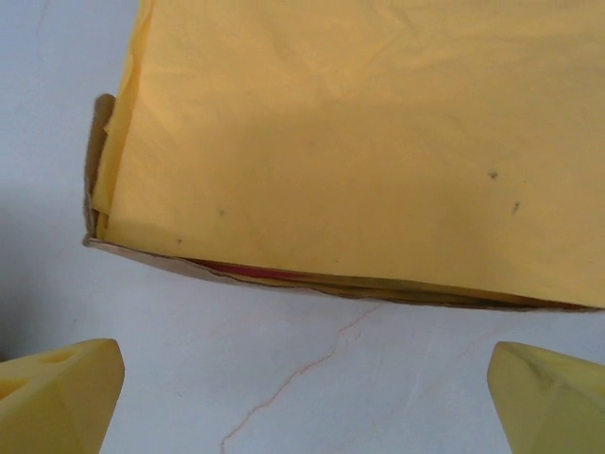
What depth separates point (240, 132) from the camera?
0.470 feet

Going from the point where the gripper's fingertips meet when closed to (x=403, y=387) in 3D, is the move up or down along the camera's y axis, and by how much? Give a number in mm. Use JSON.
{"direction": "down", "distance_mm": 40}

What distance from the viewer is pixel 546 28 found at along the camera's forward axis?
146 mm

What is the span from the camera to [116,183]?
0.140 metres

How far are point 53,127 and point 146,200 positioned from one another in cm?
10.7

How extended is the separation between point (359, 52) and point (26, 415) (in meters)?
0.148

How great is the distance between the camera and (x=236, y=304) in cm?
17.9

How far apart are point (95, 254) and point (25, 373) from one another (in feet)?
0.402

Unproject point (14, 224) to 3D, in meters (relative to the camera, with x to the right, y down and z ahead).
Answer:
(-0.147, -0.001, 0.189)

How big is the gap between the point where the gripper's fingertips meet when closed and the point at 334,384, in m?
0.087

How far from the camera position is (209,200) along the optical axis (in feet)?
0.458

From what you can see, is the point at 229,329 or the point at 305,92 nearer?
the point at 305,92

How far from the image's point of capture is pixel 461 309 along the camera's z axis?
177 millimetres

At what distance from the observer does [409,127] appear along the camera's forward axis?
0.139 meters

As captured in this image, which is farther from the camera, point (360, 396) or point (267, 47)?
point (360, 396)

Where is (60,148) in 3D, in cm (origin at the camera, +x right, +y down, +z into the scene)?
(-12.9, -4.2, 19.7)

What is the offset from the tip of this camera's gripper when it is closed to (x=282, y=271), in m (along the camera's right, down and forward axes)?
(-0.008, -0.018, 0.039)

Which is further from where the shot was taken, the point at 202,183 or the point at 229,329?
the point at 229,329

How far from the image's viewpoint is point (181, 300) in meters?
0.180

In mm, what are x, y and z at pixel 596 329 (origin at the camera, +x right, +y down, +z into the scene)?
(139, 49, 174)

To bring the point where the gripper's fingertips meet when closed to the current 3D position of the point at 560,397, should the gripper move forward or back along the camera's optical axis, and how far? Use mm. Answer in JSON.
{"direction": "back", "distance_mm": 24}

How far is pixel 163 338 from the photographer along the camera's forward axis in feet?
0.578

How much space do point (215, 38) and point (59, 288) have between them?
140 mm

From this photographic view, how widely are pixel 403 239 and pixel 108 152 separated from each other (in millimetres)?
114

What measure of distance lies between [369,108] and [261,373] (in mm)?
125
